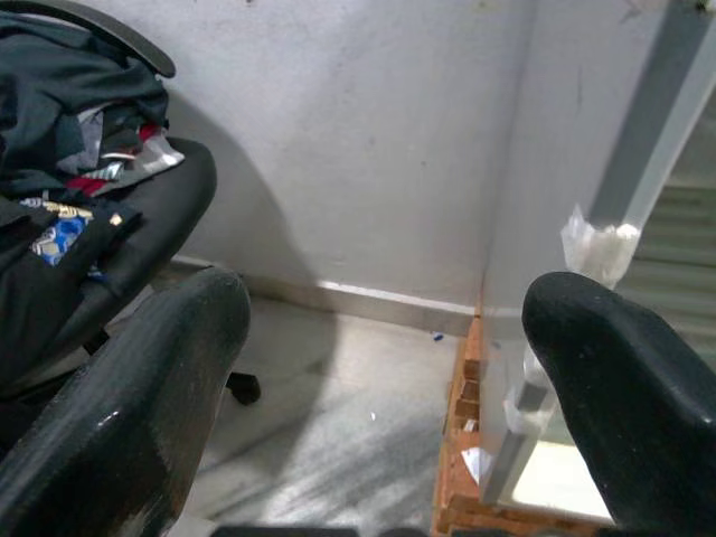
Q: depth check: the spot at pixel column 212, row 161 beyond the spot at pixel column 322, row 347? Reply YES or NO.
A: NO.
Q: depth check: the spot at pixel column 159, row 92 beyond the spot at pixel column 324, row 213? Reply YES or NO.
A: NO.
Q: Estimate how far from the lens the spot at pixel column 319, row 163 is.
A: Around 835 mm.
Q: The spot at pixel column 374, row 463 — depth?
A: 842 mm or so.
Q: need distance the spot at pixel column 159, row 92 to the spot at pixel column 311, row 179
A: About 295 mm.
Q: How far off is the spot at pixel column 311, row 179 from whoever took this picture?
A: Estimated at 860 mm.
